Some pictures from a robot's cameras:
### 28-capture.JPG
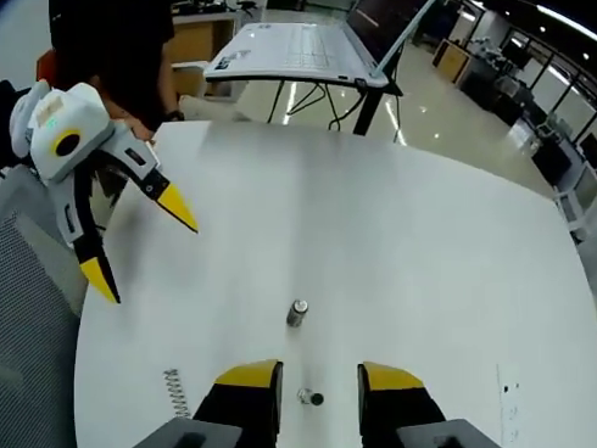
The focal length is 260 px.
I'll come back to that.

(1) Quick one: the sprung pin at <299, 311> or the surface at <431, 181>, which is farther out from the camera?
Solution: the surface at <431, 181>
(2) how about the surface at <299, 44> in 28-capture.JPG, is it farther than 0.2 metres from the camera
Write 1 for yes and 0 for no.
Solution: 1
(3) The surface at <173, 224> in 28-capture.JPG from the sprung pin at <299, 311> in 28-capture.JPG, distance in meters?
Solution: 0.204 metres
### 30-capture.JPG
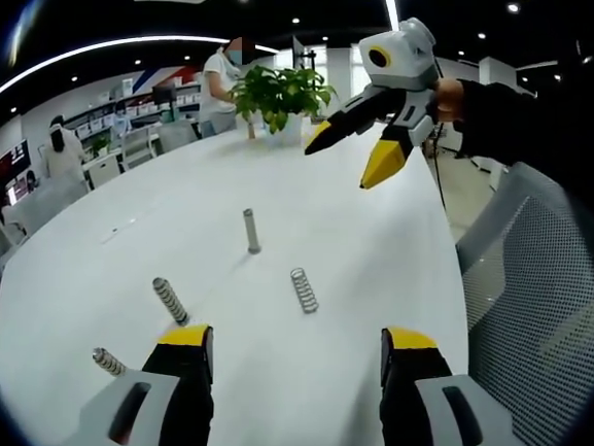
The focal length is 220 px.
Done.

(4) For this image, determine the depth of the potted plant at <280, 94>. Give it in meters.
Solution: 0.657 metres
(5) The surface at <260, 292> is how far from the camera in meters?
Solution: 0.217 metres
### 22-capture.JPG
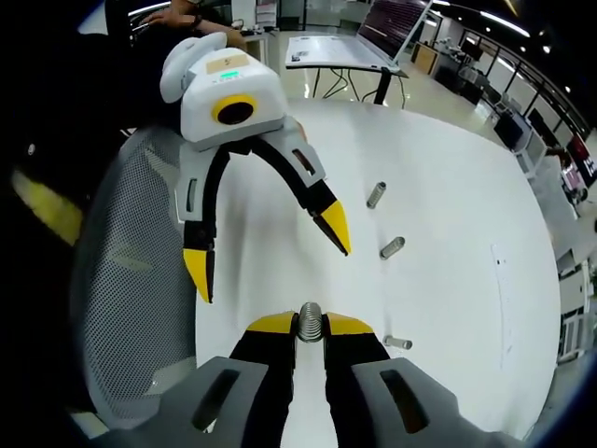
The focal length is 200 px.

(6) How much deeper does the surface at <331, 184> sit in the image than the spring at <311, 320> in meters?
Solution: 0.213 metres
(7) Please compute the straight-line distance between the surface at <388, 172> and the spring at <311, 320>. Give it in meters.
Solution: 0.326 metres
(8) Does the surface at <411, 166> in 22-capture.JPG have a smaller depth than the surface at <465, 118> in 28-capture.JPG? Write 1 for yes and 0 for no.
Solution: 1
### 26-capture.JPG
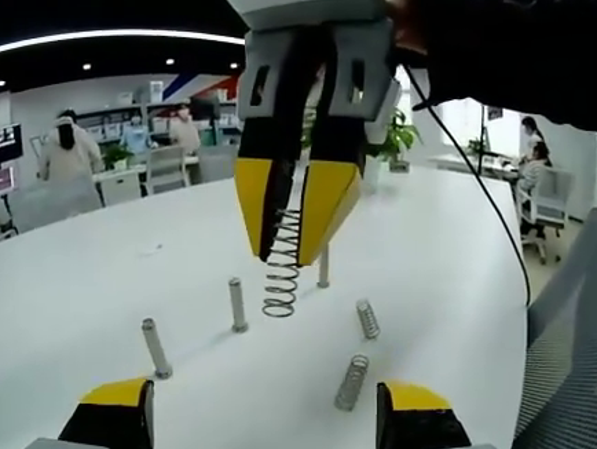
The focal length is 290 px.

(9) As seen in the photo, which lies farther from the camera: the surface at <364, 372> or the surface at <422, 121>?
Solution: the surface at <422, 121>
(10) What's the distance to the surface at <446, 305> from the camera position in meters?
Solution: 0.311 metres
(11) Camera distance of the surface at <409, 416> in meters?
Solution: 0.074 metres
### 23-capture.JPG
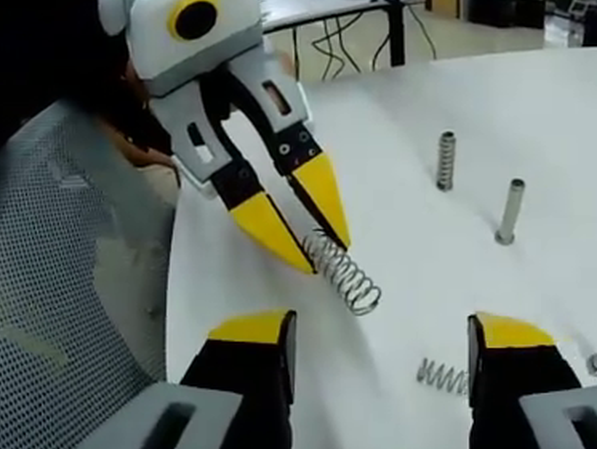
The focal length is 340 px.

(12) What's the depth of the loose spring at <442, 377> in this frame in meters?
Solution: 0.175 metres
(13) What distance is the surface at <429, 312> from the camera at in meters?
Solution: 0.212 metres
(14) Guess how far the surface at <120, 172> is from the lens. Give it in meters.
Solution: 0.308 metres
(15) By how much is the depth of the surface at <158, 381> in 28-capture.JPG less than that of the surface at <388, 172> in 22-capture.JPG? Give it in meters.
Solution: 0.150 metres
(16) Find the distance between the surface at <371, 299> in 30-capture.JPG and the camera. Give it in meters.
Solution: 0.202 metres
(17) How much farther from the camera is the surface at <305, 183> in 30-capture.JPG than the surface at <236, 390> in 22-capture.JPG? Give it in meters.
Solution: 0.417 metres
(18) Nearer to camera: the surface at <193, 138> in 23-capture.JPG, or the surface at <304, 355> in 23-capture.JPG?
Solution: the surface at <193, 138> in 23-capture.JPG
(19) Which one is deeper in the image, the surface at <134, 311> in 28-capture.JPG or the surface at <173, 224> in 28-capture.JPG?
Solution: the surface at <173, 224> in 28-capture.JPG
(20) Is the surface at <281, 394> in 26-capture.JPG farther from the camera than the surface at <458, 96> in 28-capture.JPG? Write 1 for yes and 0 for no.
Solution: 0
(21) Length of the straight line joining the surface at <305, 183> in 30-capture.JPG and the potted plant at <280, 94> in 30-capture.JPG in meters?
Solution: 0.418 metres
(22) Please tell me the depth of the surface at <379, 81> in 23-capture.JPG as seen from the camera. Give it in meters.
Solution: 0.524 metres
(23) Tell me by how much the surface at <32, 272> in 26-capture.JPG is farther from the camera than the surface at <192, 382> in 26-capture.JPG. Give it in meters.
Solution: 0.181 metres
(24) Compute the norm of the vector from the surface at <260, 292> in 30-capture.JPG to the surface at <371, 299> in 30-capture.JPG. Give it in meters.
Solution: 0.114 metres
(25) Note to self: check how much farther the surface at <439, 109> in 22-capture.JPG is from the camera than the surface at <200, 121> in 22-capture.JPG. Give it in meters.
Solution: 1.923 metres
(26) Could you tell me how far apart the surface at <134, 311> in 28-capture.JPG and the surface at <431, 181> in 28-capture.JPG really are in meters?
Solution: 0.515 metres
